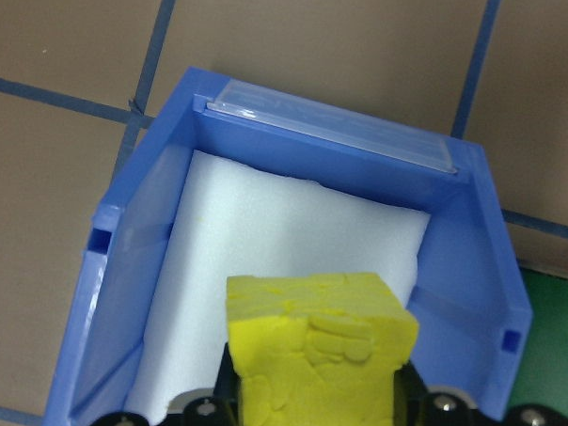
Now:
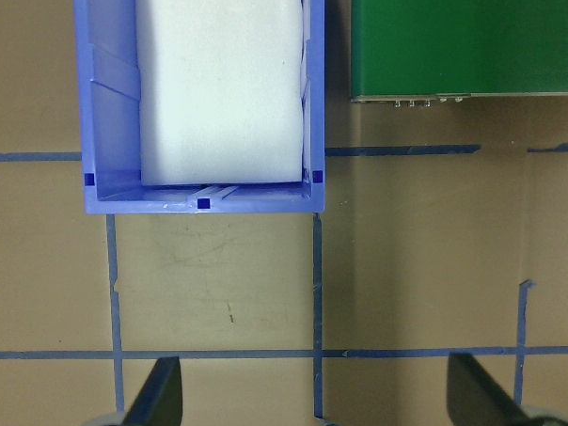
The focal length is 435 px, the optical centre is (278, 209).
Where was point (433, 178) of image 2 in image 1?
out of view
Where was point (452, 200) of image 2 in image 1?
out of view
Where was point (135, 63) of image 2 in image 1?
[141, 337]
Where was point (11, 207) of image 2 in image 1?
out of view
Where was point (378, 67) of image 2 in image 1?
out of view
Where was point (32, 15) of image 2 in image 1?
[9, 196]
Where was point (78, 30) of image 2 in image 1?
[57, 382]
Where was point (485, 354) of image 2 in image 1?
out of view
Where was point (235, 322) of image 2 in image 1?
out of view
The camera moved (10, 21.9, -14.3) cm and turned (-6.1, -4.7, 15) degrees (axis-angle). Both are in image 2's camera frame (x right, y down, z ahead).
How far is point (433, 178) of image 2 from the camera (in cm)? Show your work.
Match in image 1: out of view, so can't triangulate
Depth ≈ 48.7 cm
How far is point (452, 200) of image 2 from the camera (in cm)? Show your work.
Match in image 1: out of view, so can't triangulate
Depth ≈ 48.9 cm
